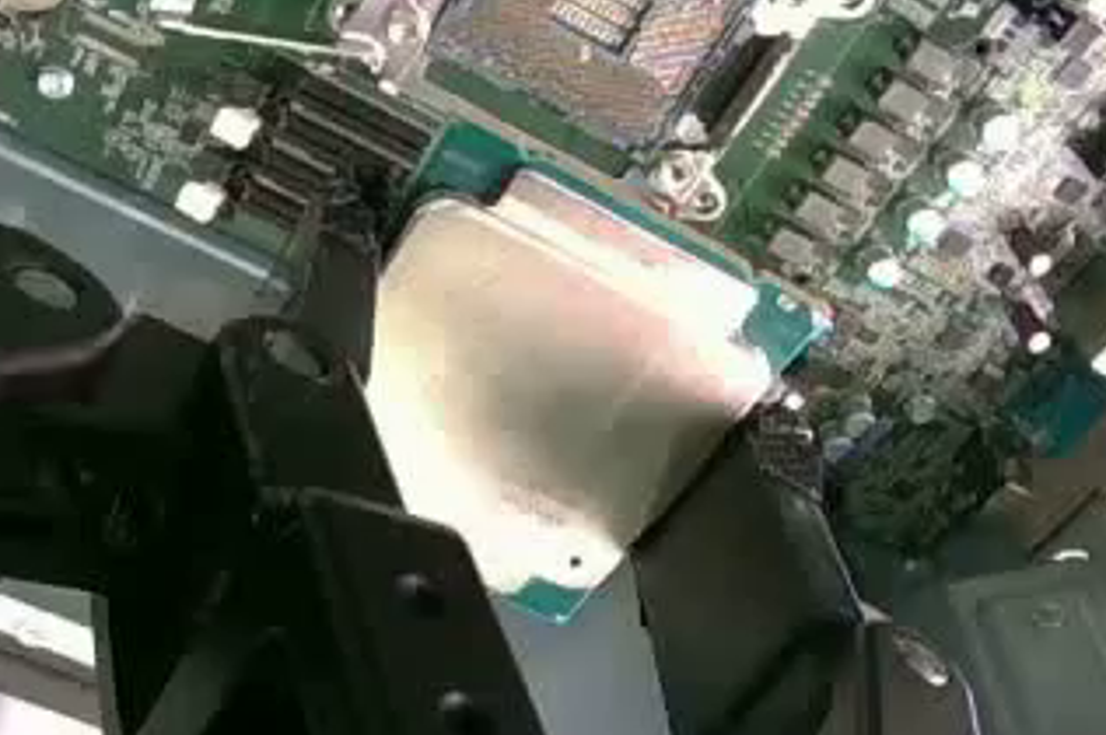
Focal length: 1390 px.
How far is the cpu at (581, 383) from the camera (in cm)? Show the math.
Actual size ≈ 4.1 cm
Opposite edges: (411, 225), (685, 480)
Size in the image = √((685 - 411)² + (480 - 225)²) = 374 px
Distance from the camera = focal length · actual size / size in the image = 1390 · 4.1 / 374 = 15.2 cm
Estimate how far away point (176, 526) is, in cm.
10.8
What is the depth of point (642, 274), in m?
0.145
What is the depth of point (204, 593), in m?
0.101
